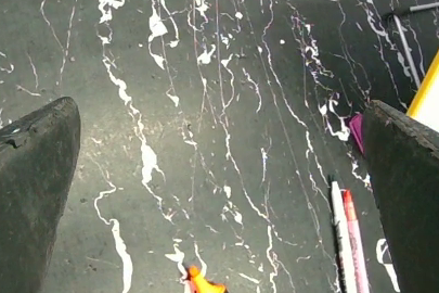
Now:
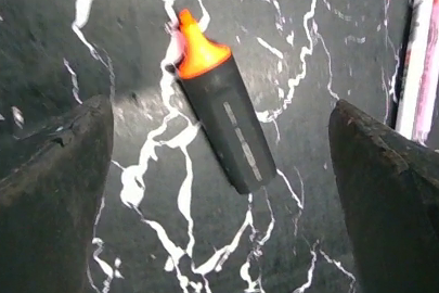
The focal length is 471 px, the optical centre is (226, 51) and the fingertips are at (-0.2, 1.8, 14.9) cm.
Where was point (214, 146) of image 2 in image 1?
out of view
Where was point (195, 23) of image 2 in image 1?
[199, 273]
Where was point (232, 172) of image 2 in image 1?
out of view
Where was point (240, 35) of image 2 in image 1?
[228, 274]
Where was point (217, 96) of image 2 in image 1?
out of view
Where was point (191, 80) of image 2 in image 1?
out of view
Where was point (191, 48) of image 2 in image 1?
[199, 291]
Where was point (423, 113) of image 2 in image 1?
out of view
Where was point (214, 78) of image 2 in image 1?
out of view
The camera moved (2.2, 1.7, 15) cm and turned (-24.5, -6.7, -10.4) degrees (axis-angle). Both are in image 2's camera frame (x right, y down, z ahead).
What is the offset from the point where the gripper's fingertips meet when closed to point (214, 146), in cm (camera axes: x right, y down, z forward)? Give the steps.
Same point in image 1: out of view, so can't triangulate
Estimated depth ≈ 23.7 cm
Right of the camera = (x - centre x) × depth / focal length = (214 - 226) × 23.7 / 471 = -0.6 cm
Down from the camera = (y - centre y) × depth / focal length = (146 - 51) × 23.7 / 471 = 4.8 cm
From the fingertips = (right, down, depth) - fingertips = (-0.6, 4.8, 23.7) - (-0.2, 1.8, 14.9) = (-0.4, 3.0, 8.8) cm
Between the fingers? no
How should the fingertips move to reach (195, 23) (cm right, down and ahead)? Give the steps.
Same point in image 1: (199, 273)
Lens distortion: small
With the camera's turn undone = (199, 273) rotated by (24.5, 6.7, 10.4) degrees = (236, 55)
Disparity in x = 236 - 195 = 41 px
Pixels from centre = 236 - 226 = 10 px
Depth = (focal length × move right - pixels from centre × move ahead) / disparity = (471 × 2.2 - 10 × 15) / 41 = (1036.2 - 150) / 41 = 886.2 / 41 = 21.6 cm
Right of the camera = (x - centre x) × depth / focal length = (195 - 226) × 21.6 / 471 = -1.4 cm
Down from the camera = (y - centre y) × depth / focal length = (23 - 51) × 21.6 / 471 = -1.3 cm
From the fingertips = (right, down, depth) - fingertips = (-1.4, -1.3, 21.6) - (-0.2, 1.8, 14.9) = (-1.2, -3.1, 6.7) cm
Between the fingers? no
